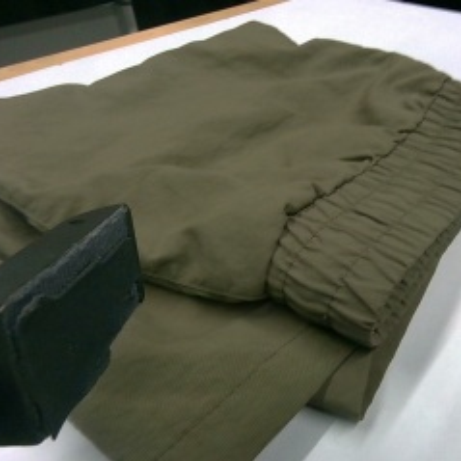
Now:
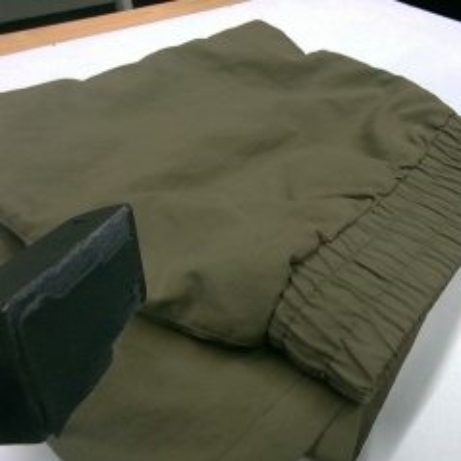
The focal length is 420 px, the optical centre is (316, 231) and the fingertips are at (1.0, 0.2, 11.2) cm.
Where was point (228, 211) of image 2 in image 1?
[225, 177]
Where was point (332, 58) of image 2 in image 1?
[325, 44]
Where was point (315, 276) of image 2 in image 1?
[312, 224]
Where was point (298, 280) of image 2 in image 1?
[294, 228]
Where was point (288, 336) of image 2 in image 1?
[287, 283]
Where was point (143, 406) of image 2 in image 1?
[141, 352]
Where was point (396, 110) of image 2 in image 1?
[391, 83]
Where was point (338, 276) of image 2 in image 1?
[336, 223]
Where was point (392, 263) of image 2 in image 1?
[392, 210]
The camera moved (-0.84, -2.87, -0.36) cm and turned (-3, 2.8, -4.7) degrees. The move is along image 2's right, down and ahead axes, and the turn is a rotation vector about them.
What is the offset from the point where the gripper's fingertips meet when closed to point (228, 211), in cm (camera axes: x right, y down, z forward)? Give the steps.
Match in image 1: (225, 177)
Lens distortion: small
With the camera's turn undone = (225, 177) rotated by (3, -2.8, 4.7) degrees = (208, 145)
Parallax in y = 145 - 211 = -66 px
Pixels from centre = 145 - 231 = -86 px
Depth = (focal length * move down - pixels from centre * move ahead) / parallax = (420 * (-2.87) - (-86) * (-0.36)) / (-66) = (-1205.4 - 30.96) / (-66) = -1236.36 / (-66) = 18.7 cm
Right of the camera = (x - centre x) * depth / focal length = (228 - 316) * 18.7 / 420 = -3.9 cm
Down from the camera = (y - centre y) * depth / focal length = (211 - 231) * 18.7 / 420 = -0.9 cm
Offset = (right, down, depth) - fingertips = (-3.9, -0.9, 18.7) - (1.0, 0.2, 11.2) = (-4.9, -1.1, 7.5) cm
Between the fingers? no
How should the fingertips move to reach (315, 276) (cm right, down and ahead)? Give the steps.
Match in image 1: (312, 224)
Lens distortion: small
With the camera's turn undone = (312, 224) rotated by (3, -2.8, 4.7) degrees = (293, 201)
Parallax in y = 201 - 276 = -75 px
Pixels from centre = 201 - 231 = -30 px
Depth = (focal length * move down - pixels from centre * move ahead) / parallax = (420 * (-2.87) - (-30) * (-0.36)) / (-75) = (-1205.4 - 10.8) / (-75) = -1216.2 / (-75) = 16.2 cm
Right of the camera = (x - centre x) * depth / focal length = (315 - 316) * 16.2 / 420 = 0.0 cm
Down from the camera = (y - centre y) * depth / focal length = (276 - 231) * 16.2 / 420 = 1.7 cm
Offset = (right, down, depth) - fingertips = (0.0, 1.7, 16.2) - (1.0, 0.2, 11.2) = (-1.0, 1.5, 5.0) cm
Between the fingers? no
